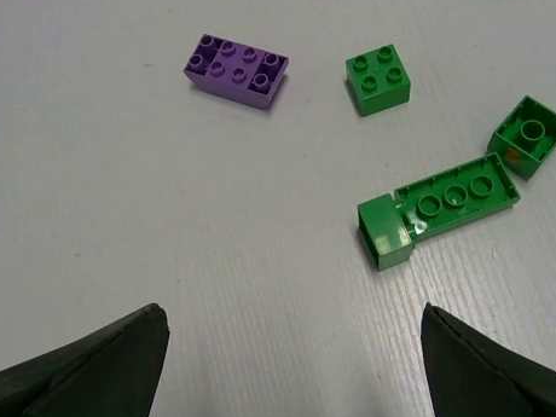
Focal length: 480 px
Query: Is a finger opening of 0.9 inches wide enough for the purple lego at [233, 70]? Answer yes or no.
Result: No.
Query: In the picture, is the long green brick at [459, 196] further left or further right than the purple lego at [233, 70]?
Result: Right.
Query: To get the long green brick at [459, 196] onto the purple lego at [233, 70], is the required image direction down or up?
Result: Up.
